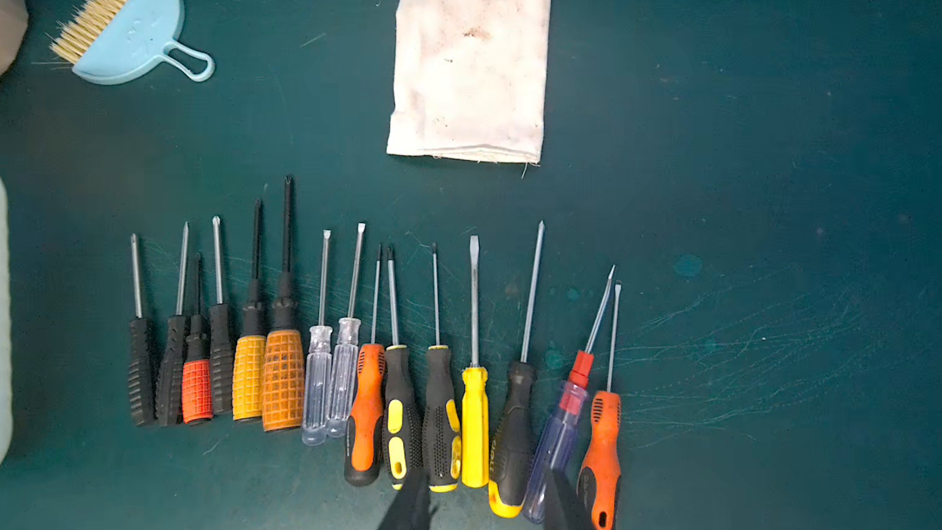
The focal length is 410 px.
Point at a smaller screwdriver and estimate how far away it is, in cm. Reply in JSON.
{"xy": [140, 377], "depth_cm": 30.0}
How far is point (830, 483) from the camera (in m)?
0.265
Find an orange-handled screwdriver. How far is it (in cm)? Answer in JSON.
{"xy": [364, 441], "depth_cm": 26.9}
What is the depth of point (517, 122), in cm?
33.6
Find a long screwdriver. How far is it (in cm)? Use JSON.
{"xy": [557, 443], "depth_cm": 26.6}
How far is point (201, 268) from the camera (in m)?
0.332
